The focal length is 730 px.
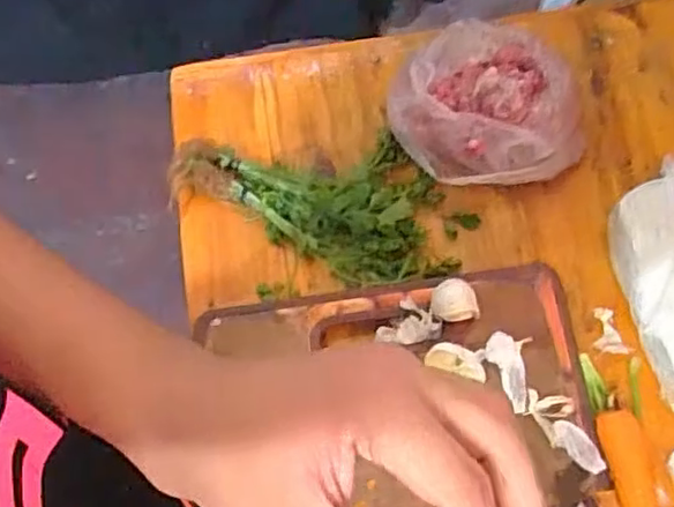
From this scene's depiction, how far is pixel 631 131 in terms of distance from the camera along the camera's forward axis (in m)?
0.655

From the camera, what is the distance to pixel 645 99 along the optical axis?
66.1cm

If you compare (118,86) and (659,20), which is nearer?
(659,20)

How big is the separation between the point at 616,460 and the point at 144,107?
125.4cm

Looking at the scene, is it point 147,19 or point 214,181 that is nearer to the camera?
point 214,181

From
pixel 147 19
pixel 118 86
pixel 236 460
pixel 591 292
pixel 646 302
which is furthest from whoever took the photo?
pixel 118 86

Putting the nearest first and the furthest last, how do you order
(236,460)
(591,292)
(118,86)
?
(236,460)
(591,292)
(118,86)

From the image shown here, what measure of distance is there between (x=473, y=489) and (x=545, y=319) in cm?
36.6

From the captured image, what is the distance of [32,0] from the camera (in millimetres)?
1363

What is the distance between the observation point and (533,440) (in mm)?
555

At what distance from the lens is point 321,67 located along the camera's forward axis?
704 mm

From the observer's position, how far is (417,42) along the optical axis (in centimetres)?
69.7

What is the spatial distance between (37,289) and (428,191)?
411 mm

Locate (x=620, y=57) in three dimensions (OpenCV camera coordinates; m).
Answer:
(0.265, -0.183, 0.675)

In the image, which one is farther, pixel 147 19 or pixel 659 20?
pixel 147 19

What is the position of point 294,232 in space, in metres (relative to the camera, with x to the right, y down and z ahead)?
(-0.036, -0.018, 0.623)

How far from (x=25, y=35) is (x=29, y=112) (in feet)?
0.606

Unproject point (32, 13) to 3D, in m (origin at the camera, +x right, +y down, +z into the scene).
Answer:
(-0.571, -0.451, 1.390)

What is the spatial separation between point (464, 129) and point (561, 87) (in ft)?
0.303

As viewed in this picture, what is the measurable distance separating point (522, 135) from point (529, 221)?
8.0 cm

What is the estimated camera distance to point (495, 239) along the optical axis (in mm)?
634

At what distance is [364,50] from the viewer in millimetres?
700

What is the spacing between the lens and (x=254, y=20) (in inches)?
55.86
